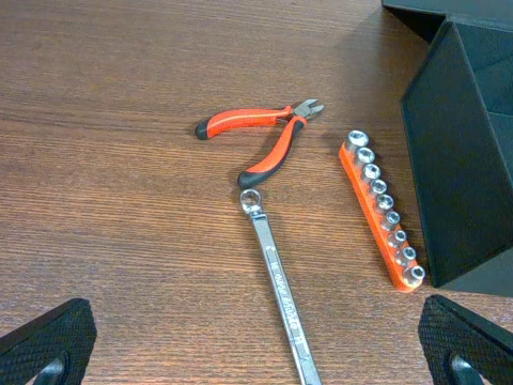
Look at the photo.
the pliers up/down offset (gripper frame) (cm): 0.3 up
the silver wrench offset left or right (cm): 0.6 to the left
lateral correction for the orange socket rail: right
